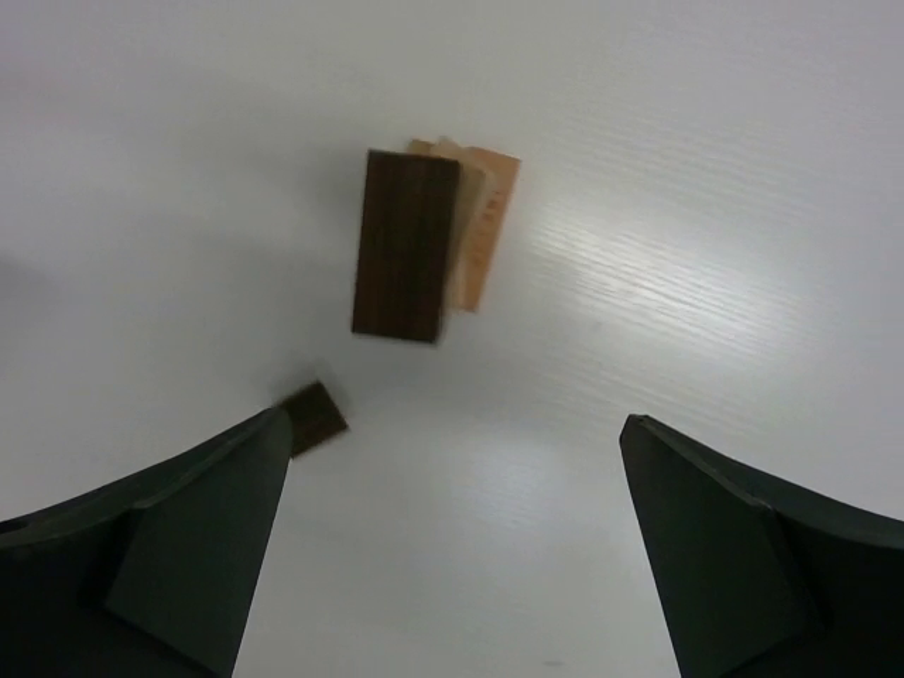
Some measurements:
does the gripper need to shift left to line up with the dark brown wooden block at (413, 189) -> yes
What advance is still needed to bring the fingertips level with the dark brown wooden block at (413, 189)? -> 6.9 cm
